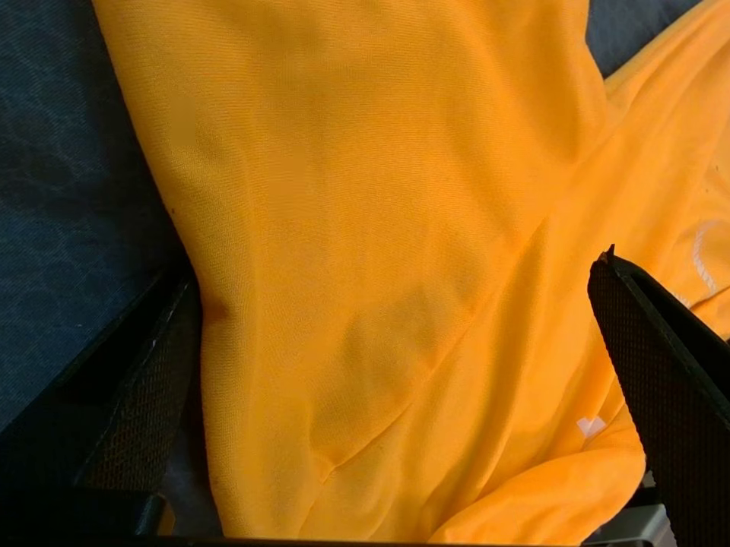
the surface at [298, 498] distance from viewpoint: 5.3 in
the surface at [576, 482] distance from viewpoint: 8.2 in
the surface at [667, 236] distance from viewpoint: 9.8 in
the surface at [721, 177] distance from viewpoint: 11.7 in
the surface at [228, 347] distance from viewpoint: 4.2 in
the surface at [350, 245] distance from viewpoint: 5.2 in
